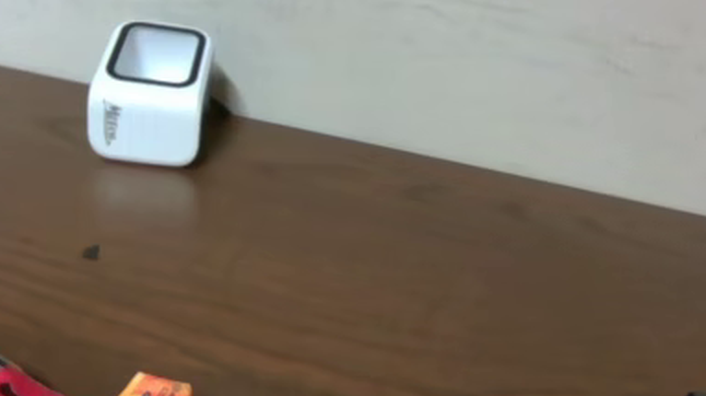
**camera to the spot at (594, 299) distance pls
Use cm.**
around 43 cm

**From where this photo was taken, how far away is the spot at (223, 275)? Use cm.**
around 39 cm

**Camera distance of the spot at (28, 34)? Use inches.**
around 24 in

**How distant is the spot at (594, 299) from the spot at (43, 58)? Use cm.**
around 57 cm

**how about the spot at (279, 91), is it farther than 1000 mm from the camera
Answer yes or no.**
no

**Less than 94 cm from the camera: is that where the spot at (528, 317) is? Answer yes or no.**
yes

